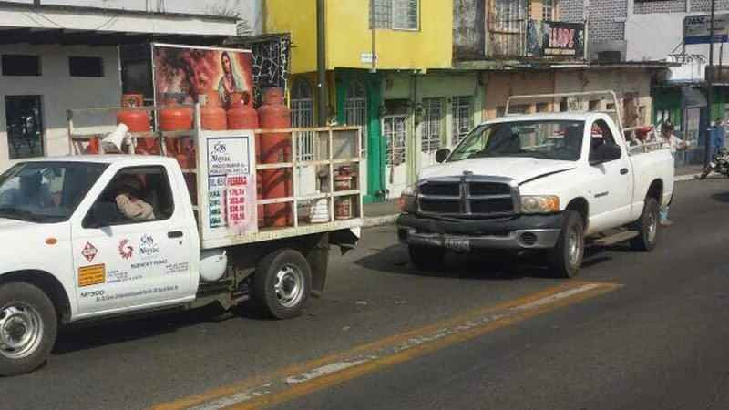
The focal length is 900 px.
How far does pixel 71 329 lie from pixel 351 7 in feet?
44.0

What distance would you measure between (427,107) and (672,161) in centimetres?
1035

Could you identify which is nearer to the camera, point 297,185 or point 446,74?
point 297,185

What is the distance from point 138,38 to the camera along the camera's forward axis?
15305 millimetres

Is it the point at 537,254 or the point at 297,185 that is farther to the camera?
the point at 537,254

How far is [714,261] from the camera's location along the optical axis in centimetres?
1163

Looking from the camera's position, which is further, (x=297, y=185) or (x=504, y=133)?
(x=504, y=133)

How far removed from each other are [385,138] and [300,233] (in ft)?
44.5

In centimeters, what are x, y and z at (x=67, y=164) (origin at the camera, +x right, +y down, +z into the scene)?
(-246, -34, 750)

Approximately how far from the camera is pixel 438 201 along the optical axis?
1078 centimetres

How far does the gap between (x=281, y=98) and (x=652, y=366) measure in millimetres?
4358

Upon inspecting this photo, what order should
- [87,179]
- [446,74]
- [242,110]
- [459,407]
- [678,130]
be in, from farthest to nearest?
1. [678,130]
2. [446,74]
3. [242,110]
4. [87,179]
5. [459,407]

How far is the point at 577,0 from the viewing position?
41312 millimetres

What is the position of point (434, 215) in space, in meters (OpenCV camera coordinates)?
(0.83, 0.13, 10.81)

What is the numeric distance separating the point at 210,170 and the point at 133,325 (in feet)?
5.61

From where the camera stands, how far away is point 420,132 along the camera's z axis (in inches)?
913

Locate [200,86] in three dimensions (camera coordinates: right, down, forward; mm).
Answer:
(-2735, -1978, 15039)

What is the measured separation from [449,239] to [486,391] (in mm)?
4507

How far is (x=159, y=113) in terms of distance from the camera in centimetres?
834

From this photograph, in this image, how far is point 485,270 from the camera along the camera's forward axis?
1142 cm

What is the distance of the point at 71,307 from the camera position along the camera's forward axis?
681 cm

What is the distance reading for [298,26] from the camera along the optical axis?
20.0 meters

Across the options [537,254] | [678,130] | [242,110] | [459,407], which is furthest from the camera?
[678,130]
